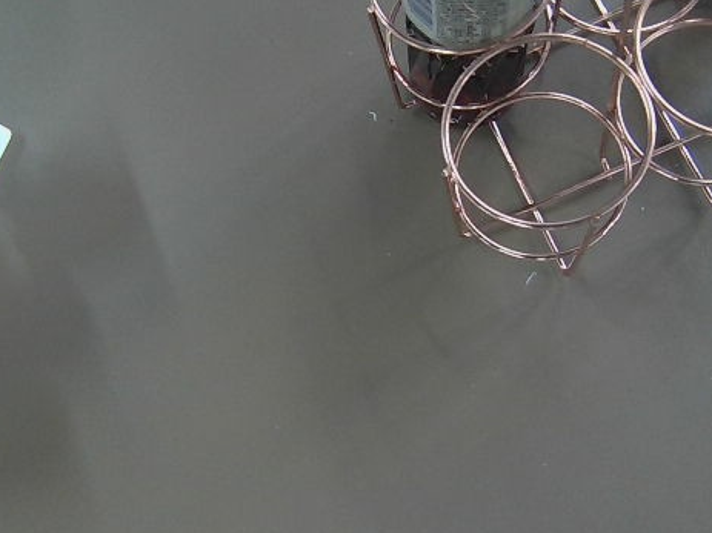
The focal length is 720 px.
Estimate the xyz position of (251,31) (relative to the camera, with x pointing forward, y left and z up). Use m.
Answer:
(0.466, 0.067, 0.152)

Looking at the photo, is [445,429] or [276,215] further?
[276,215]

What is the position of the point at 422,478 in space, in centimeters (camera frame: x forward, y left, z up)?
(38.6, -3.6, -11.5)

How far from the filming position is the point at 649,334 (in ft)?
1.245

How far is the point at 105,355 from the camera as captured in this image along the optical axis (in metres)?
0.437

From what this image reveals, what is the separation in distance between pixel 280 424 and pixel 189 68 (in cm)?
23.6

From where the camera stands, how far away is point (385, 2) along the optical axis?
0.453 metres

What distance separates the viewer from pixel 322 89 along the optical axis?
44.7 centimetres

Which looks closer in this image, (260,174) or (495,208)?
(495,208)

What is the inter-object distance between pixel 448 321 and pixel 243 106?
0.618 ft

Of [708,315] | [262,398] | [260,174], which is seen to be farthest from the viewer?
[260,174]

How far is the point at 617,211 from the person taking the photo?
0.342 meters

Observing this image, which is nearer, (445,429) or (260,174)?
(445,429)

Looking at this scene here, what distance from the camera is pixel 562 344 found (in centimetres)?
38.7

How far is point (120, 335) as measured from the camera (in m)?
0.437

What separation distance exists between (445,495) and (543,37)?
23.8cm

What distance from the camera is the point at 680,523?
357 mm

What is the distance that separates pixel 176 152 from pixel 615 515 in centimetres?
33.2

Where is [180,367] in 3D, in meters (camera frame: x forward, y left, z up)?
(0.426, 0.103, -0.060)

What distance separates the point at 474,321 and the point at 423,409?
5.6cm

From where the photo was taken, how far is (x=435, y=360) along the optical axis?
398 millimetres

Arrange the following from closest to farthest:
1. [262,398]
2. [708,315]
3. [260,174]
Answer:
[708,315], [262,398], [260,174]

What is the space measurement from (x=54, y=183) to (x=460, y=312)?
0.274 meters
